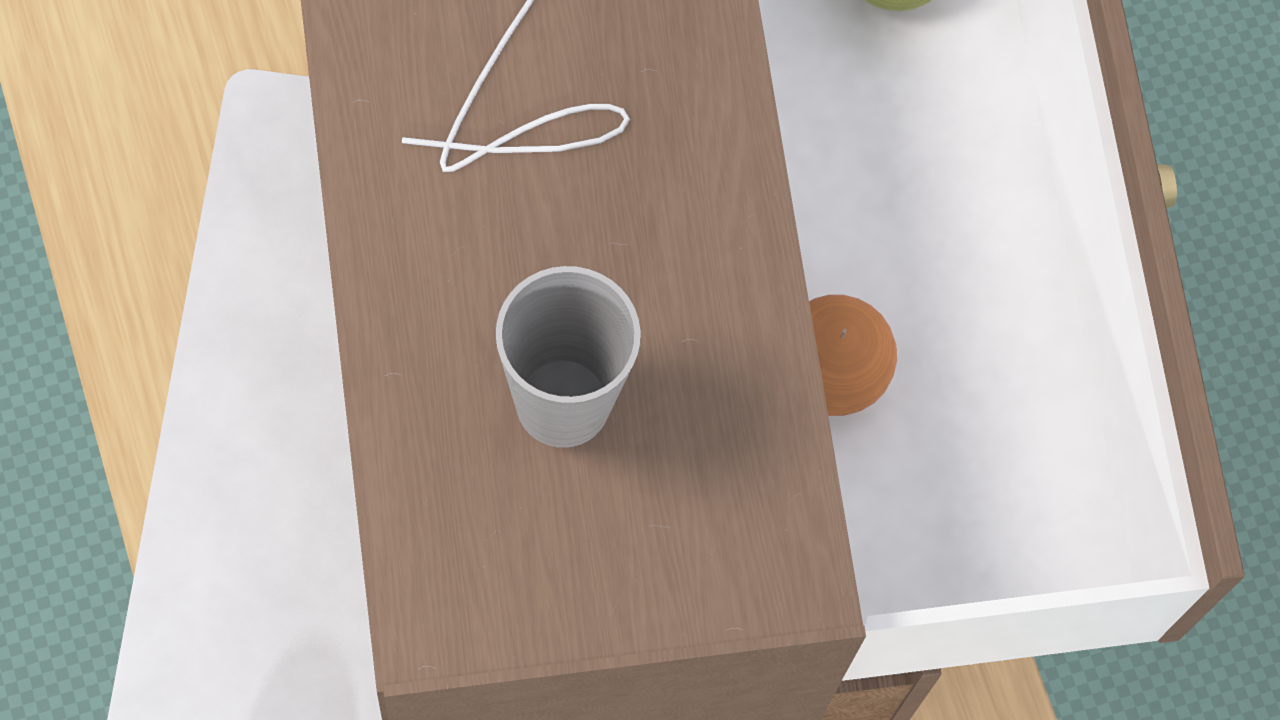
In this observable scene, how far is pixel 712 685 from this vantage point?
1490 millimetres

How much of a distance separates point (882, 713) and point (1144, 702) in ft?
3.48

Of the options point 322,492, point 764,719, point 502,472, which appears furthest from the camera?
point 322,492

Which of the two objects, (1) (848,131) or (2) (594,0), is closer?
(2) (594,0)

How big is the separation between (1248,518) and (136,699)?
1383mm

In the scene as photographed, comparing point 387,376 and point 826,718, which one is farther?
point 826,718

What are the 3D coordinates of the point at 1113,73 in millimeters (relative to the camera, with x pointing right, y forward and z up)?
(265, 1553, 160)

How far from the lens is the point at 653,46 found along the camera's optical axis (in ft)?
5.02

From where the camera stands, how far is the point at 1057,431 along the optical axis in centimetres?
163.3

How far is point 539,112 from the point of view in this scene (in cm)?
151.3

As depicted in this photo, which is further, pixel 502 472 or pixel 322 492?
pixel 322 492

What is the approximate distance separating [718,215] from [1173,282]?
9.85 inches

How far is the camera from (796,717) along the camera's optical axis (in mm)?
1611

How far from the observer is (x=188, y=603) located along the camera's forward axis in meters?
1.75

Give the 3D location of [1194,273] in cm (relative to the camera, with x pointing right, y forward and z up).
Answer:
(56.7, 283.9, 8.9)

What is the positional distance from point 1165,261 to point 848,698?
32.5 centimetres

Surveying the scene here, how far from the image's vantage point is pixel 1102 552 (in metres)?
1.61

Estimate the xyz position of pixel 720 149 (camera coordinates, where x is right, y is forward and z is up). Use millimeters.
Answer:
(44, 1511, 115)

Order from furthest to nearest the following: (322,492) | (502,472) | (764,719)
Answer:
1. (322,492)
2. (764,719)
3. (502,472)

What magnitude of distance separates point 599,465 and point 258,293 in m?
0.44

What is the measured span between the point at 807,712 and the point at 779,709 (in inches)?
1.06

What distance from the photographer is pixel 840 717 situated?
1688 mm

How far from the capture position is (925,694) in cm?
164.5
